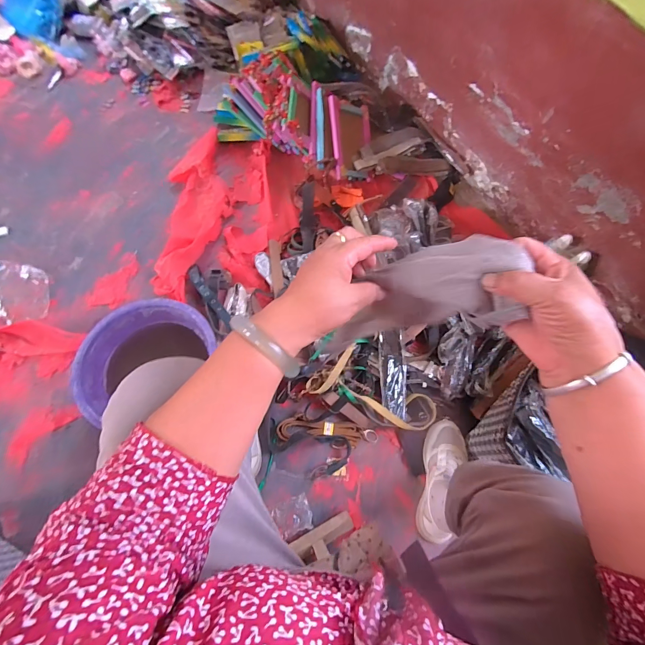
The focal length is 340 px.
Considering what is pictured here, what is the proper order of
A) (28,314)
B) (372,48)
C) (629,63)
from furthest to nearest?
(372,48) → (28,314) → (629,63)

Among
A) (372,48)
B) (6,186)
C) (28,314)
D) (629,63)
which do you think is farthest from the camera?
(372,48)

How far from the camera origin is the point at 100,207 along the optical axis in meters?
0.985

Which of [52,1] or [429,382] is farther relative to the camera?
[52,1]

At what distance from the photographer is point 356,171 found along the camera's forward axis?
1.032m

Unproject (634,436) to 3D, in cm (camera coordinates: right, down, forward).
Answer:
(21.9, 8.0, 23.7)

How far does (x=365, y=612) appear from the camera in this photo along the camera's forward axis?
0.799ft

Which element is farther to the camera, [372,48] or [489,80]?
[372,48]

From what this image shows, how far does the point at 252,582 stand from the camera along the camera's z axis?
24.9 centimetres

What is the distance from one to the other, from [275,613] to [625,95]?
1008 mm

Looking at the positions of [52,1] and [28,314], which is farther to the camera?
[52,1]

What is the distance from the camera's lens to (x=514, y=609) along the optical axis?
313 millimetres

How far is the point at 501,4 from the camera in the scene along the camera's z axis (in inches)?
30.54

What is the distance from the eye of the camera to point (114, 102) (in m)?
1.153

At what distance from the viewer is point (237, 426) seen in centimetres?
27.6

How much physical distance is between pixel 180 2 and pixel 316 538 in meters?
1.628

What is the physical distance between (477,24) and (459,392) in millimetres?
923

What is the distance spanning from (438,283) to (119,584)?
309 millimetres

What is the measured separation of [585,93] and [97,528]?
1081mm

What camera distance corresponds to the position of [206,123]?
1.184 m

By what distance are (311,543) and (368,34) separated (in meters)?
1.533

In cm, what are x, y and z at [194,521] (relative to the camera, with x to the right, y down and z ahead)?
(-9.9, 15.4, 26.2)

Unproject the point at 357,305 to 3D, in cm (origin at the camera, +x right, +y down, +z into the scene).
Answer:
(3.1, -1.5, 29.5)
